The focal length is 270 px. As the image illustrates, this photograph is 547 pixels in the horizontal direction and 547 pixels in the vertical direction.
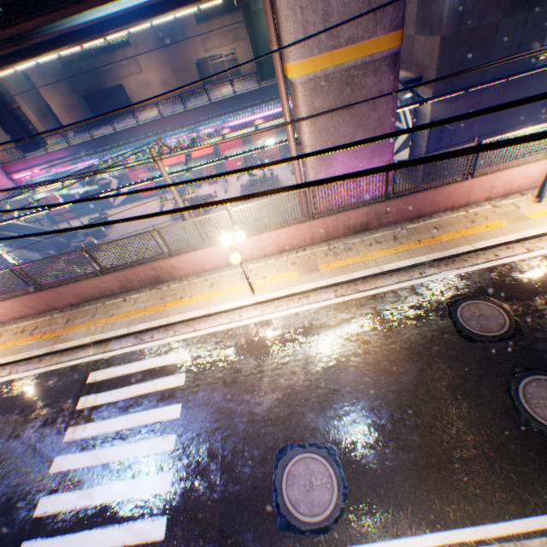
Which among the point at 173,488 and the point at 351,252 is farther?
the point at 351,252

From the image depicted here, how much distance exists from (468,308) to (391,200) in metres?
4.00

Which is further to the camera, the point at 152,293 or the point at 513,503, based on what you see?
the point at 152,293

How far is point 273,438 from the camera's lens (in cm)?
595

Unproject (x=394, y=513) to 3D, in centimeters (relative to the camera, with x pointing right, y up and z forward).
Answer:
(208, -412, 470)

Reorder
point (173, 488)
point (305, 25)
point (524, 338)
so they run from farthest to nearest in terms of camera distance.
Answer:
1. point (305, 25)
2. point (524, 338)
3. point (173, 488)

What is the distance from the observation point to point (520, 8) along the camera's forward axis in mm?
14680

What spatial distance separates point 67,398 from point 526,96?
2864 centimetres

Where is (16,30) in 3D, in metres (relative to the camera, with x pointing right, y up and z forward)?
(-9.25, 8.76, 9.85)

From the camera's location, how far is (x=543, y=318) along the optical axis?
641 centimetres

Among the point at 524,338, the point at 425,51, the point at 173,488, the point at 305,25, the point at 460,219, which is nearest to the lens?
the point at 173,488

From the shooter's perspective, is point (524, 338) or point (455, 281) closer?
point (524, 338)

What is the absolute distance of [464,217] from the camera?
29.8ft

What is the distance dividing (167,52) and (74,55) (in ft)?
43.7

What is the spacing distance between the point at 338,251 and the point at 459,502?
6652mm

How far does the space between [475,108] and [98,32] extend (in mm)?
28478

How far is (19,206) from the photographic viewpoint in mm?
29031

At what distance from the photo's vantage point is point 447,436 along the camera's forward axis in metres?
5.27

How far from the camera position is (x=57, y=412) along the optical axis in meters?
7.66

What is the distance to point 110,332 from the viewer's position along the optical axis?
9.09m

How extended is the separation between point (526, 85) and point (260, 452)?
25.3 meters

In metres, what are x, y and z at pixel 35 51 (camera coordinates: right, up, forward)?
(-19.09, 17.79, 21.94)

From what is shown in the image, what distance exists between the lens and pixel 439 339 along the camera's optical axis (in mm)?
6617
